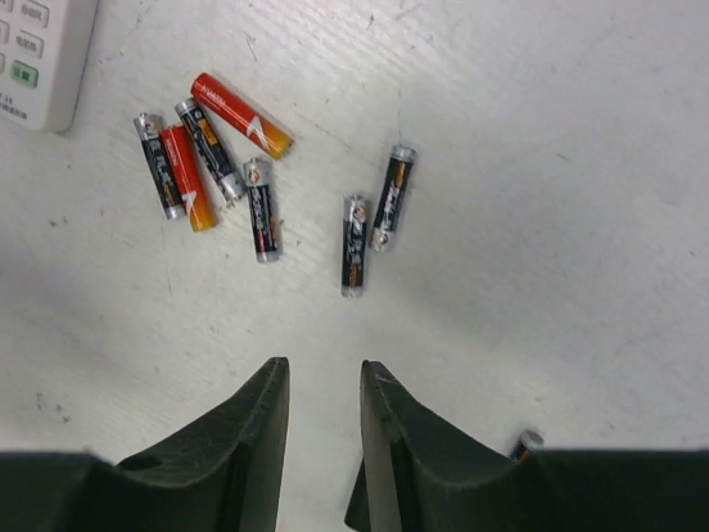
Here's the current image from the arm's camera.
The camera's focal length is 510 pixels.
do i go right to grab the white remote control seen at (x=28, y=50)? Reply YES or NO. NO
Estimate how far from the lens the white remote control seen at (x=28, y=50) is. A rough figure will do. 185 mm
